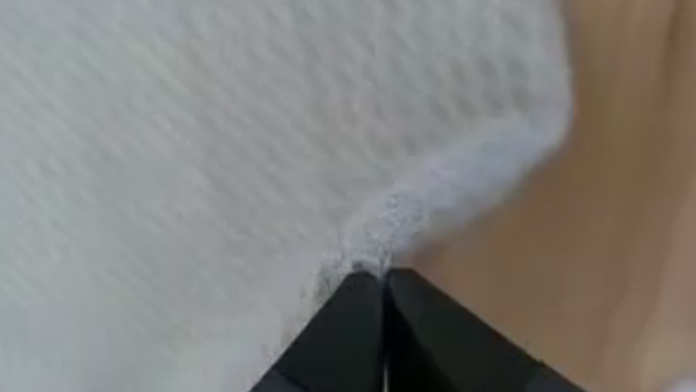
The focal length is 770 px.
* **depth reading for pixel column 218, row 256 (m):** 0.192
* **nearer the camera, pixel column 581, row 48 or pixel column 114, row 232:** pixel column 581, row 48
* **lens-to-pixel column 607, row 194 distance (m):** 0.163
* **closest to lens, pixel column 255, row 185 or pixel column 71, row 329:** pixel column 255, row 185
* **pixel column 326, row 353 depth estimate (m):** 0.079
